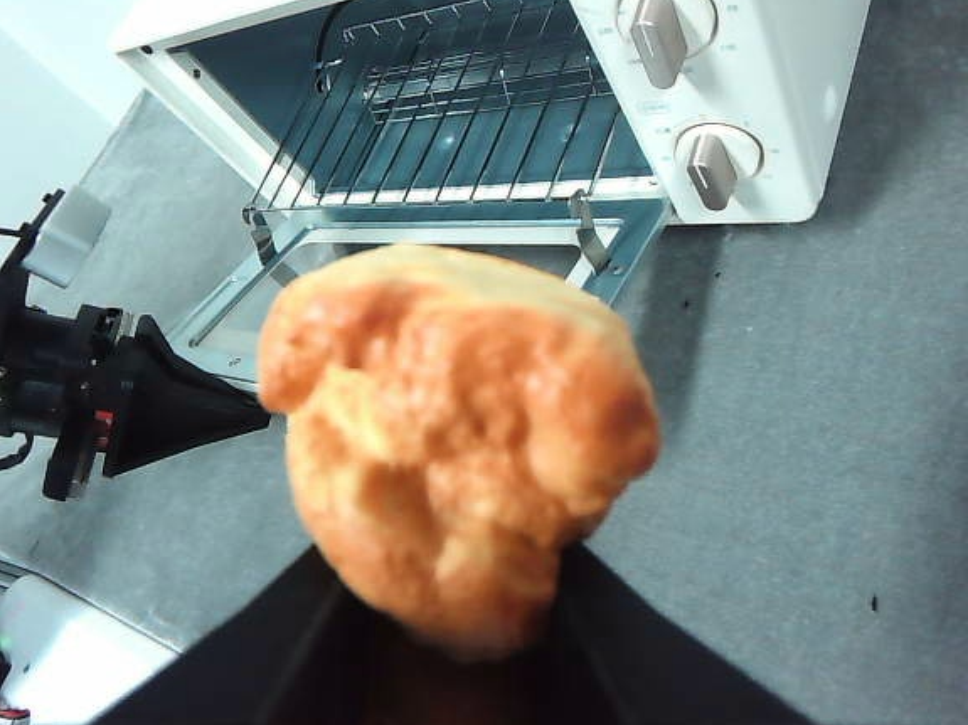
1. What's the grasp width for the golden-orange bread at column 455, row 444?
roughly 45 millimeters
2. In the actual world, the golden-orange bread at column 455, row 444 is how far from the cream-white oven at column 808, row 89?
roughly 296 millimeters
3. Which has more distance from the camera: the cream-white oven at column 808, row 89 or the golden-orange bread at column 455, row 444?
the cream-white oven
